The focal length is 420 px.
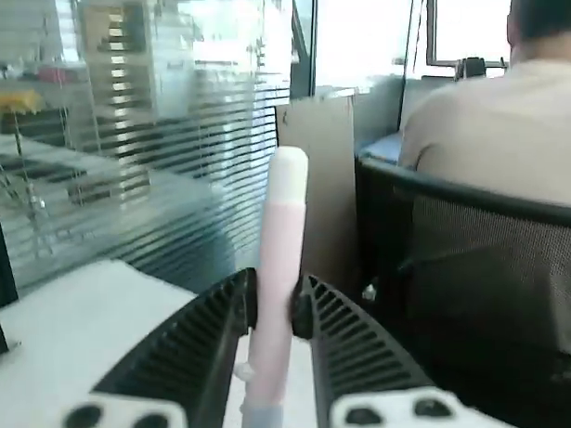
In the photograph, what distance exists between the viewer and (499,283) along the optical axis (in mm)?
679

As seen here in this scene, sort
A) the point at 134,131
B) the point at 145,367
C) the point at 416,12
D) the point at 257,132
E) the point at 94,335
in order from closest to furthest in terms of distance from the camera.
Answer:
the point at 145,367, the point at 94,335, the point at 134,131, the point at 257,132, the point at 416,12

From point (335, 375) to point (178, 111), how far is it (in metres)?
0.952

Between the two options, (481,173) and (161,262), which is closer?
(481,173)

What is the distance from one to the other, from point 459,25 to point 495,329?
183.1 centimetres

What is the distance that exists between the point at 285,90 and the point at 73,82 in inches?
26.18

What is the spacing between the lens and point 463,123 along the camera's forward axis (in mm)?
694

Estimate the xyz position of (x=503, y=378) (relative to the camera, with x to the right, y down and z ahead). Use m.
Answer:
(0.381, 0.287, 0.728)

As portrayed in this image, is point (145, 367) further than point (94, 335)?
No

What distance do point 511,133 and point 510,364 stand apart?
1.296 feet

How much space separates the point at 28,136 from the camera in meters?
0.711

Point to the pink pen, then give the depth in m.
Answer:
(282, 244), 0.130 m

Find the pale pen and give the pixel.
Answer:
(284, 211)

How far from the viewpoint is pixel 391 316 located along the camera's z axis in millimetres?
838

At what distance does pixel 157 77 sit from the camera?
90.4 centimetres

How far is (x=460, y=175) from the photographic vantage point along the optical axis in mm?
690

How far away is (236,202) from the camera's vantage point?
1.181m

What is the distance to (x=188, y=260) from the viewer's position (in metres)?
1.050

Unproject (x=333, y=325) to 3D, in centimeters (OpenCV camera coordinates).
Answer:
(1.2, 2.8, 10.4)
